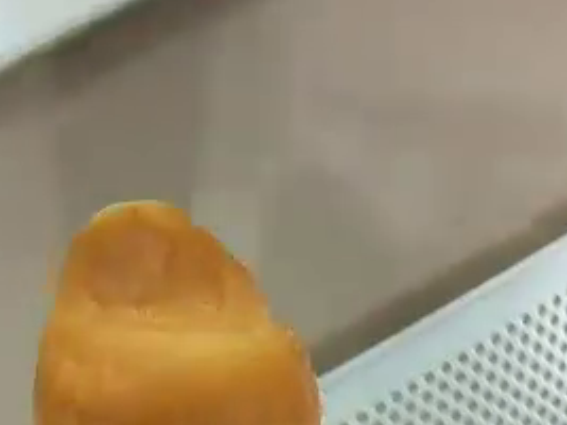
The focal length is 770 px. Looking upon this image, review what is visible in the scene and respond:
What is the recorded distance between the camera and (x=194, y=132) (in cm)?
27.5

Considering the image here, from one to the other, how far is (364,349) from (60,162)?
135mm

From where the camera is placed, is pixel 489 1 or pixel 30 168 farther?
pixel 489 1

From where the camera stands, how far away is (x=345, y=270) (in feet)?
0.958

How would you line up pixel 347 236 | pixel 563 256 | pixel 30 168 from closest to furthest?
pixel 30 168 < pixel 347 236 < pixel 563 256

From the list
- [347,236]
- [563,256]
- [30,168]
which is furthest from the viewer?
[563,256]

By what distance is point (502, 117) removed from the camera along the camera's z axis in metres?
0.303

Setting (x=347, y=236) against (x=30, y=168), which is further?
(x=347, y=236)

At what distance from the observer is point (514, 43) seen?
302mm

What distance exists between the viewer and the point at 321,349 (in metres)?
0.292

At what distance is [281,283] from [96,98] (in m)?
0.096

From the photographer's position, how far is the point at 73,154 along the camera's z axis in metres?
0.266

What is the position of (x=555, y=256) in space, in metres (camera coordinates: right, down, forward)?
(0.115, 0.015, 0.311)

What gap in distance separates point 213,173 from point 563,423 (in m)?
0.189

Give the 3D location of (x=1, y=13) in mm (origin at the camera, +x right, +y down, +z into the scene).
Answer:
(-96, -73, 253)

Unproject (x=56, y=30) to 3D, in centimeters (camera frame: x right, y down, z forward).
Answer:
(-6.2, -5.2, 20.6)

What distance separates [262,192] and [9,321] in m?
0.104

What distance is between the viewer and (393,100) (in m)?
0.292

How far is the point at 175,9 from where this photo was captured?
10.65 inches

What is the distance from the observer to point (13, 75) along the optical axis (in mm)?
259

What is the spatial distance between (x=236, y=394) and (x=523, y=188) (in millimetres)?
234

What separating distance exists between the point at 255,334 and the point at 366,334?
195 mm
